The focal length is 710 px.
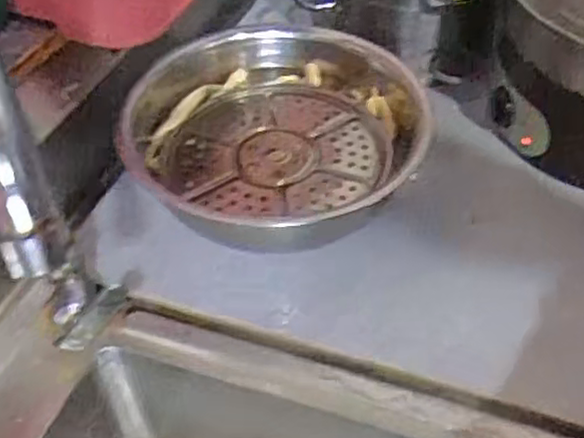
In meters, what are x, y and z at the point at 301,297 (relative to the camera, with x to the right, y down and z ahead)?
(0.007, 0.060, 0.549)

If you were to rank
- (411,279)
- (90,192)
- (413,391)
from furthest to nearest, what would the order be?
(90,192)
(411,279)
(413,391)

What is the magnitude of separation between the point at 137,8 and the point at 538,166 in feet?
1.231

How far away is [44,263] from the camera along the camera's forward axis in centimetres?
30.3

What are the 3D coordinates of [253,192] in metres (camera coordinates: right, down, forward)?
(-0.031, -0.021, 0.572)

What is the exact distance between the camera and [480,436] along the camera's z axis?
1.594 ft

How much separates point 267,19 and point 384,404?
51.1 cm

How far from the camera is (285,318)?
1.790ft

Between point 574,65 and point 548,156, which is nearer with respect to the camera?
point 574,65

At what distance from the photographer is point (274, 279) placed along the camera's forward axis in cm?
55.7

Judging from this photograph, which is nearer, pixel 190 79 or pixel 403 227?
pixel 403 227

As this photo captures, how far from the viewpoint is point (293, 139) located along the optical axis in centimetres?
62.0

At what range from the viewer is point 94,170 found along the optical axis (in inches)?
24.40

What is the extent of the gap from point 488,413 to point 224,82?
0.383 metres

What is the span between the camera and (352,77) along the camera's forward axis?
2.226 feet

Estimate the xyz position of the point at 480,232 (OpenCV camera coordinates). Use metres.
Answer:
(0.160, 0.012, 0.601)

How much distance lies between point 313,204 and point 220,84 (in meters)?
0.184

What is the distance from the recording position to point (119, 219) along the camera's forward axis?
2.022 ft

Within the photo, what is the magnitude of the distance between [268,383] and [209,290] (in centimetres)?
8.9

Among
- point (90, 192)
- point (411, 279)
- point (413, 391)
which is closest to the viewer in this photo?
point (413, 391)

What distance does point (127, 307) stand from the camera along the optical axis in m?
0.568

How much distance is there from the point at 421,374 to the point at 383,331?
0.139 feet

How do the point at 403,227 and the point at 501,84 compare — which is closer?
the point at 403,227
